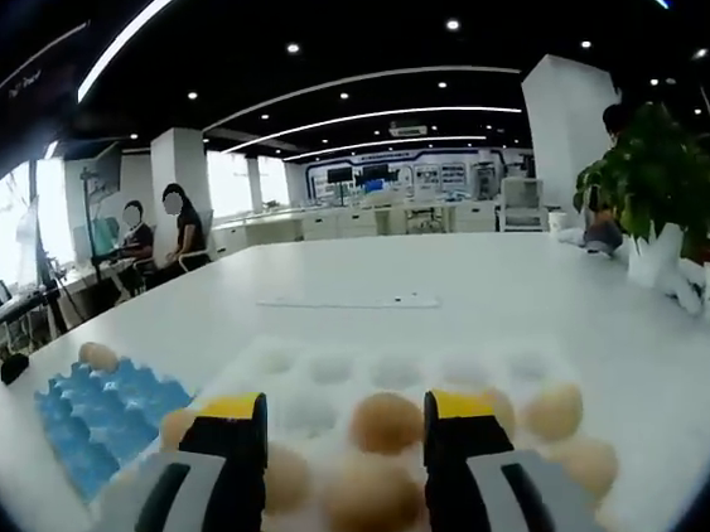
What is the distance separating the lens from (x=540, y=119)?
8.254ft

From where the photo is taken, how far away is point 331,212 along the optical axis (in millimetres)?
2747

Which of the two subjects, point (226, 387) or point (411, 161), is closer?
point (226, 387)

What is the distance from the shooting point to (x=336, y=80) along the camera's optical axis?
131.76 inches

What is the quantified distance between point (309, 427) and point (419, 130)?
6.39m

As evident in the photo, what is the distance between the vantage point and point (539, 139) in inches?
106.54

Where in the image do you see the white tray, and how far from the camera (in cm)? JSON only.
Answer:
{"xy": [315, 382], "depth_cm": 18.9}

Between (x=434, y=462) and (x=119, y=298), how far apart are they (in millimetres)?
2433

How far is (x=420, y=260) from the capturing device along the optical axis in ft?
1.99

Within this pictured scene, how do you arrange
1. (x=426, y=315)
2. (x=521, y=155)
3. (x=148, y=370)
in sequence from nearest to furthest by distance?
1. (x=148, y=370)
2. (x=426, y=315)
3. (x=521, y=155)

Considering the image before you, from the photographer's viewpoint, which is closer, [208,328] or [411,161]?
[208,328]

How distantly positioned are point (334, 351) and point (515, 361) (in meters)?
0.16

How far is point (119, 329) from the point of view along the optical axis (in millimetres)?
359

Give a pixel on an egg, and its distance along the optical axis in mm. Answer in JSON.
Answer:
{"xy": [387, 421], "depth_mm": 131}

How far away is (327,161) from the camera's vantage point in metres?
6.07

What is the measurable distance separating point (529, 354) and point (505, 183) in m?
2.81

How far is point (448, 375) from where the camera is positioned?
179mm

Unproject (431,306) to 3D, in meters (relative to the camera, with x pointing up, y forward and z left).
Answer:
(-0.058, 0.369, -0.111)

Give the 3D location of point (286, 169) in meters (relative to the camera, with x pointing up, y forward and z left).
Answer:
(2.330, 5.975, 1.619)
